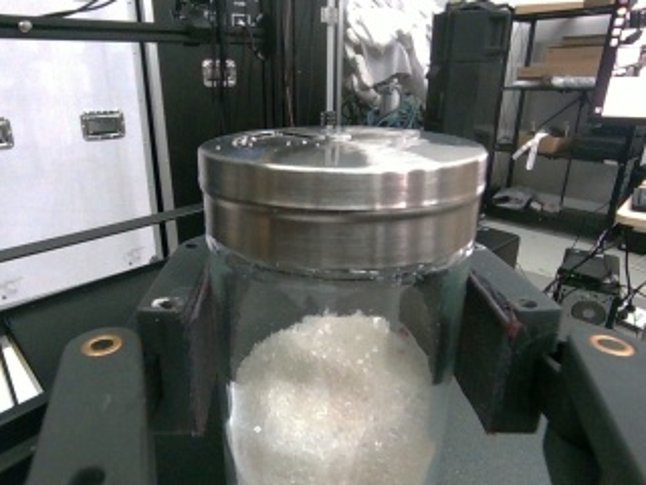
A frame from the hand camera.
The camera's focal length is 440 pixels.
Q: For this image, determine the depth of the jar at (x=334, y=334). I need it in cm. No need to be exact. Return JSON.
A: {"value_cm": 6}
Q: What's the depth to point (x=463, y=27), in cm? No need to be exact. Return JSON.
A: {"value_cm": 204}
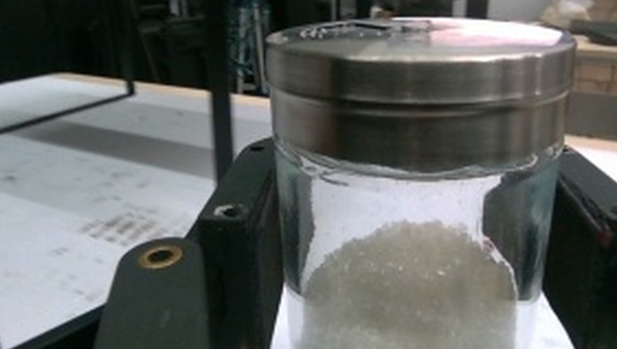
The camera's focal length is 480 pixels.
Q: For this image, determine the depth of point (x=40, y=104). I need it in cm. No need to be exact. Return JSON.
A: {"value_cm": 57}
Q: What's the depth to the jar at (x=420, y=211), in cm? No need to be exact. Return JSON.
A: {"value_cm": 6}
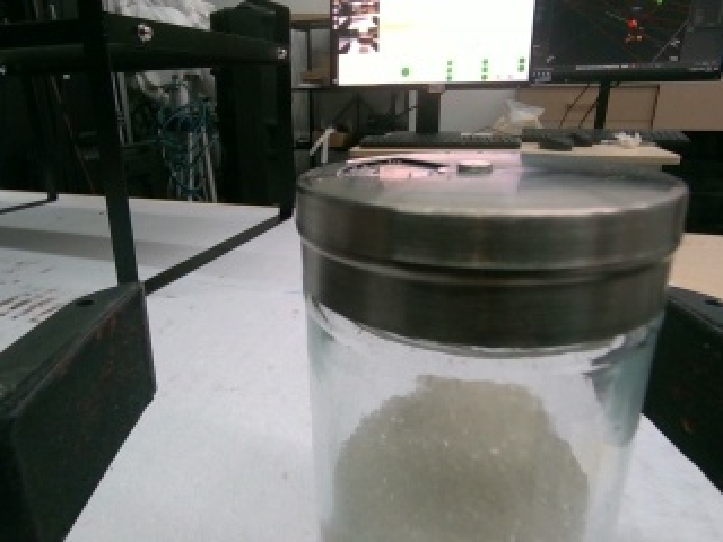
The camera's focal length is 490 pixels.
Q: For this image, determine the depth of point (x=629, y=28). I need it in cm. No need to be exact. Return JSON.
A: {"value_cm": 137}
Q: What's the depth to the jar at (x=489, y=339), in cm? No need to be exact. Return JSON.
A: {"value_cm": 5}
